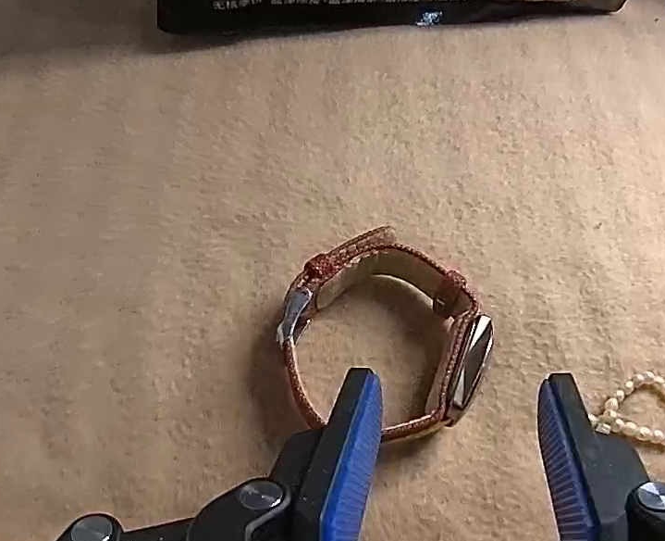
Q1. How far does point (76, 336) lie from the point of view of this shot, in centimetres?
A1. about 16.1 cm

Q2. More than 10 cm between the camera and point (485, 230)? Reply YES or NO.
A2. YES

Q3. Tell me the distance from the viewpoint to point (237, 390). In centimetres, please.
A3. about 15.8 cm

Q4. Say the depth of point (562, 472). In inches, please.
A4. about 3.4 in

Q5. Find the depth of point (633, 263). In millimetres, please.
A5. about 184 mm

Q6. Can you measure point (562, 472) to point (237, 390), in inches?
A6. about 3.8 in

